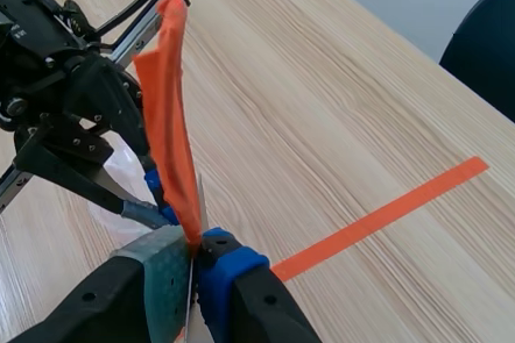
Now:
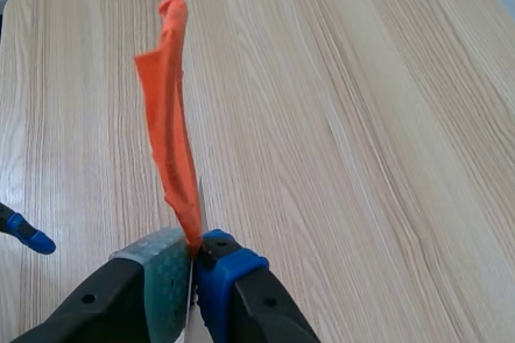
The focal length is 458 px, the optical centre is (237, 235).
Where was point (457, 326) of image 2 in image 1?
[294, 148]
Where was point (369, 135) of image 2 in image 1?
[211, 58]
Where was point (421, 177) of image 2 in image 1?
[251, 72]
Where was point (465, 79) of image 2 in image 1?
[269, 4]
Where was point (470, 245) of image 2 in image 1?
[293, 101]
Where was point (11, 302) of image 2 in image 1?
out of view
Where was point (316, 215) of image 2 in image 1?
[186, 117]
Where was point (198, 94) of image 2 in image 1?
hidden
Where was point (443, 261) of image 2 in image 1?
[277, 115]
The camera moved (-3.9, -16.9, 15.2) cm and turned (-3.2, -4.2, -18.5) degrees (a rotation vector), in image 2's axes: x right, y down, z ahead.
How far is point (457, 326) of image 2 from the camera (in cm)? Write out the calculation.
Match in image 1: (294, 148)
Lens distortion: small
Without the rotation = (294, 148) rotated by (3.2, 4.2, 18.5) degrees = (358, 149)
Disparity in y = 149 - 326 = -177 px
Pixels from centre = 149 - 235 = -86 px
Depth = (focal length × move down - pixels from centre × move ahead) / disparity = (458 × (-16.9) - (-86) × 15.2) / (-177) = (-7740.2 - (-1307.2)) / (-177) = -6433 / (-177) = 36.3 cm
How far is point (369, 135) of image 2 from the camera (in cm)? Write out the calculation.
Match in image 1: (211, 58)
Lens distortion: small
Without the rotation = (211, 58) rotated by (3.2, 4.2, 18.5) degrees = (307, 34)
Disparity in y = 34 - 135 = -101 px
Pixels from centre = 34 - 235 = -201 px
Depth = (focal length × move down - pixels from centre × move ahead) / disparity = (458 × (-16.9) - (-201) × 15.2) / (-101) = (-7740.2 - (-3055.2)) / (-101) = -4685 / (-101) = 46.4 cm
